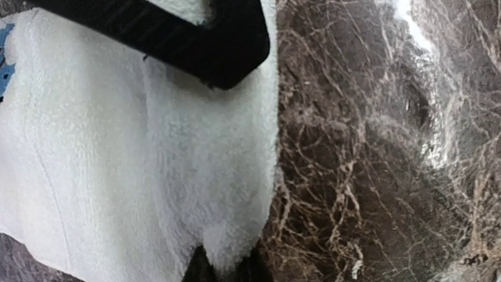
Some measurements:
- gripper lateral delta to the white towel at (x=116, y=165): left 42 mm
- the white towel along-axis offset from the gripper tips: 23 mm
- wrist-cam vertical offset from the gripper axis to the white towel: up 23 mm
